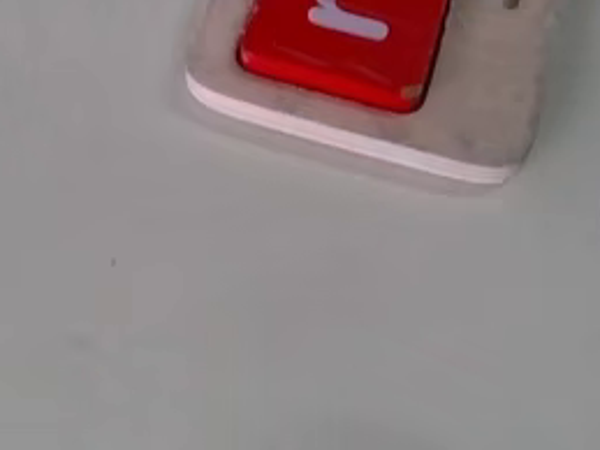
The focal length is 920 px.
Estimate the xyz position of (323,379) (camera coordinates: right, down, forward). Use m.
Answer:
(0.003, 0.023, 0.141)

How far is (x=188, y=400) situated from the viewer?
137mm

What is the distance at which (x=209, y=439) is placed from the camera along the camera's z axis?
0.444ft

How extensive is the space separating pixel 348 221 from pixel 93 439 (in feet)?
0.169

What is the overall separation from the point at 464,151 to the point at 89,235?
2.41 inches

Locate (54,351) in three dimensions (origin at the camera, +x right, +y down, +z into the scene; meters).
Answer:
(-0.037, 0.019, 0.137)

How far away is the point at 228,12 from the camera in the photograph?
0.512 feet

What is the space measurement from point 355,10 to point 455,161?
0.030 metres

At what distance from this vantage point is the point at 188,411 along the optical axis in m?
0.136

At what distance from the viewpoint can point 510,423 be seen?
138 mm

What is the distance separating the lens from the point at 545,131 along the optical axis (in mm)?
154

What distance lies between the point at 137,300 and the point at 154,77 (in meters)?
0.039

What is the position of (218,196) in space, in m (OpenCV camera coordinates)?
(-0.013, -0.005, 0.148)

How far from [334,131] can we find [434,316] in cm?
3.3

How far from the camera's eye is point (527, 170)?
0.153 m

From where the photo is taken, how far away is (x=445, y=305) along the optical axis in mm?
145

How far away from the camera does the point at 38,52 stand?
0.153 meters
